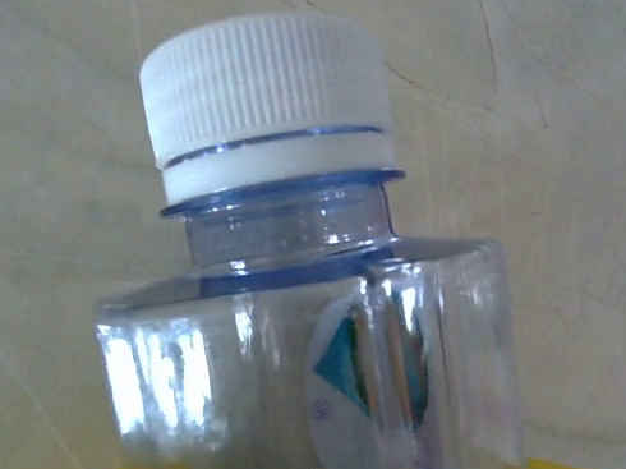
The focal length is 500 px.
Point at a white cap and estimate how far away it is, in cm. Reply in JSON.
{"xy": [238, 79], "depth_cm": 6.7}
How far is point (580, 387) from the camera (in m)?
0.136
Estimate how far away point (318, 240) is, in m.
0.073
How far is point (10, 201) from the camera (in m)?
0.079
